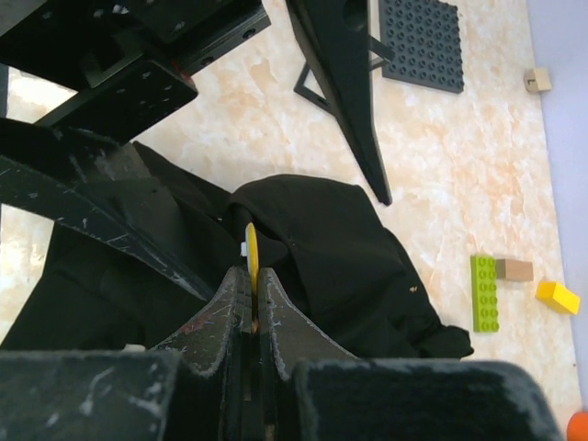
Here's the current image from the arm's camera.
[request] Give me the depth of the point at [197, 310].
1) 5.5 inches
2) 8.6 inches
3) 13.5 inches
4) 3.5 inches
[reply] 3)
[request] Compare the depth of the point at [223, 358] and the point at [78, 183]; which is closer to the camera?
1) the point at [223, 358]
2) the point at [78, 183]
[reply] 1)
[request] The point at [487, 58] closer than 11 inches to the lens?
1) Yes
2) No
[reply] 2)
